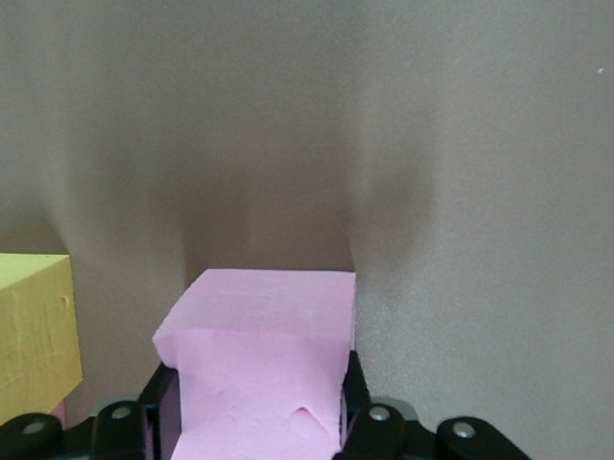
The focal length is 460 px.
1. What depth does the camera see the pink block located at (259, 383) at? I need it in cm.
13.3 centimeters
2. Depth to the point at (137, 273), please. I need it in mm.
192 millimeters
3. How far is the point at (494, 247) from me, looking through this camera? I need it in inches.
7.1 inches
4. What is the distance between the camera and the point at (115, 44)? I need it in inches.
6.7 inches
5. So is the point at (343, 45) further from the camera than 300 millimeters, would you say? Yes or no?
no
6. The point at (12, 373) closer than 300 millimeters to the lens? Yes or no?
yes
